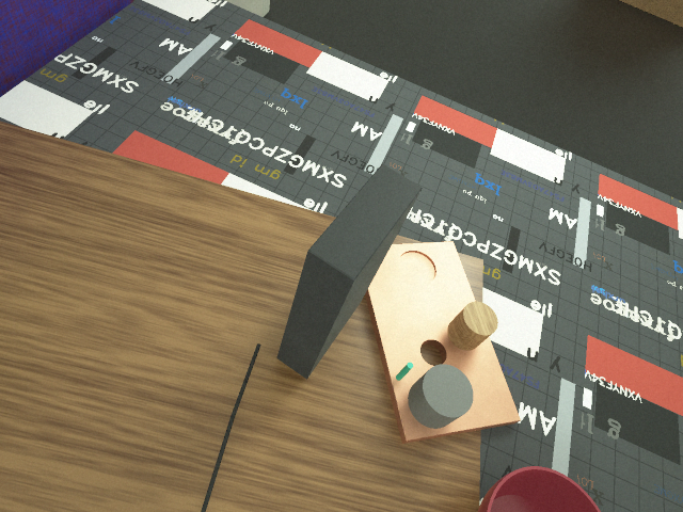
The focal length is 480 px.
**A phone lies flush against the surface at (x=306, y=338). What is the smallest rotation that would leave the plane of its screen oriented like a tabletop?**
90 degrees

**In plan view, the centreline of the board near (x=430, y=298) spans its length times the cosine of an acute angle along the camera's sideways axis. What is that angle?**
78 degrees

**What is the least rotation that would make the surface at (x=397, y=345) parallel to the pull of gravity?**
90 degrees

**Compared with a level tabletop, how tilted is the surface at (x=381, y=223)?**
0 degrees

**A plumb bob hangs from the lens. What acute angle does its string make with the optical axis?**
35 degrees

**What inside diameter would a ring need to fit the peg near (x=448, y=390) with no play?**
4.6 centimeters

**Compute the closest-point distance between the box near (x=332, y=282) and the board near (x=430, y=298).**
0.8 centimeters

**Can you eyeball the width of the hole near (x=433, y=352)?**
2.7 centimeters

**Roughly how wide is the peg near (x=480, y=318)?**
3.5 centimeters

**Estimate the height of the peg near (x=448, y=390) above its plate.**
3.8 centimeters

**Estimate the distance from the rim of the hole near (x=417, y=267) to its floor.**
0.4 centimeters

